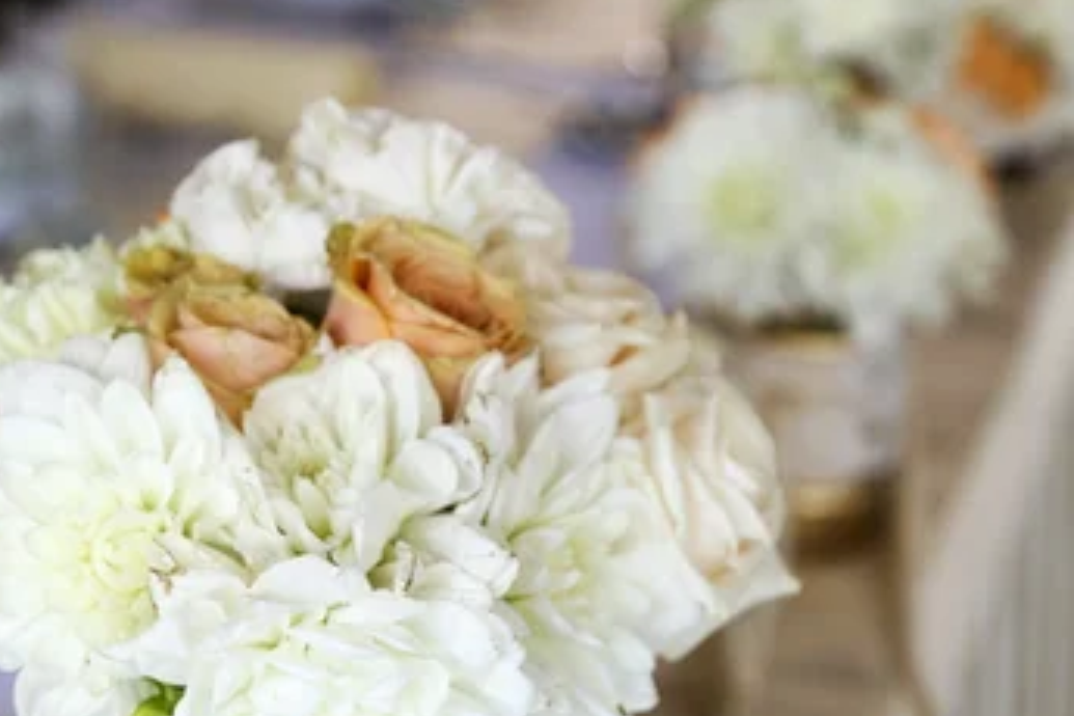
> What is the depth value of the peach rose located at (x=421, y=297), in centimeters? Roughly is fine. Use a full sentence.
The depth at the peach rose located at (x=421, y=297) is 71 cm.
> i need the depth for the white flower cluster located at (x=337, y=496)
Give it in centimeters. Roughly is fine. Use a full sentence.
In this image, the depth of the white flower cluster located at (x=337, y=496) is roughly 66 cm.
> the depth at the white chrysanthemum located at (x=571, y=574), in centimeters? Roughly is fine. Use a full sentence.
Along the camera's viewing axis, the white chrysanthemum located at (x=571, y=574) is 69 cm out.
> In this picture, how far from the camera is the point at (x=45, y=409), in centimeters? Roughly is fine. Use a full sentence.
The depth at the point at (x=45, y=409) is 67 cm.
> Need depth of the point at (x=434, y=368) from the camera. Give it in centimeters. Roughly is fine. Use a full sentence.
The camera is separated from the point at (x=434, y=368) by 69 cm.
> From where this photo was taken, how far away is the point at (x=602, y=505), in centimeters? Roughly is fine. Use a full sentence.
From the lens, the point at (x=602, y=505) is about 69 cm away.
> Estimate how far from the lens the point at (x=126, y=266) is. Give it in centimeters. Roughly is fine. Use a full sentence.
The point at (x=126, y=266) sits 73 cm from the camera.
